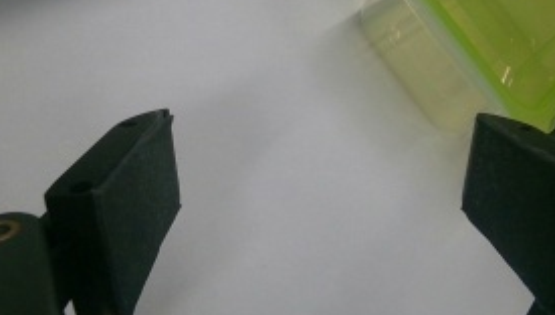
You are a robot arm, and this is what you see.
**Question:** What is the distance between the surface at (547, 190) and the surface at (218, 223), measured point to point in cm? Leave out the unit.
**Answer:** 11.1

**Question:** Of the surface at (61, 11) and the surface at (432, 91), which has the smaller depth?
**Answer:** surface at (61, 11)

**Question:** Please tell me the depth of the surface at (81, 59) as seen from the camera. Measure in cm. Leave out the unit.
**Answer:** 16.4

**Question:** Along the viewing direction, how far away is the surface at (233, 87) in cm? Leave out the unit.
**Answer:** 18.5

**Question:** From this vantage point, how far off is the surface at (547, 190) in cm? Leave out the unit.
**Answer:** 7.9

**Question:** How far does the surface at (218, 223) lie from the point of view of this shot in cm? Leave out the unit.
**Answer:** 16.2

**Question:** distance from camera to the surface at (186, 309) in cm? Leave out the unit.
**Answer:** 14.8

